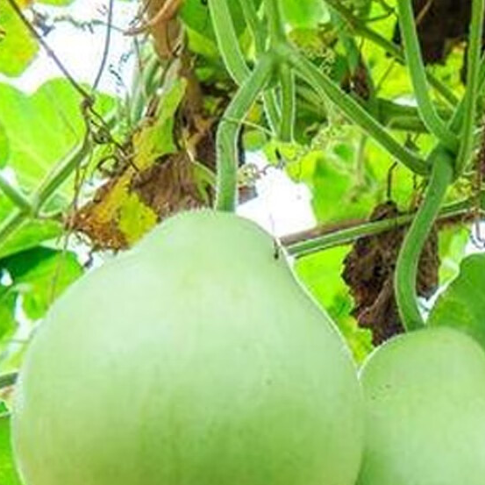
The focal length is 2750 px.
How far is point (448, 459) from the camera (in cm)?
140.0
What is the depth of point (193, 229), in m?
1.388
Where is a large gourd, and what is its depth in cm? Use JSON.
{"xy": [191, 402], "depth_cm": 130.8}
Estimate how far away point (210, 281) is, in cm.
134.9
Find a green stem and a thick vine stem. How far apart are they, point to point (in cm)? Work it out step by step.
Green stem: at (367, 231), depth ~ 164.0 cm
Thick vine stem: at (419, 239), depth ~ 152.4 cm
Gap in the image plane ~ 2.9 cm
Depth gap = 164.0 - 152.4 = 11.6 cm
Straight-line distance = sqrt(gap in the image plane**2 + depth gap**2) = sqrt(2.9**2 + 11.6**2) = 12.0 cm
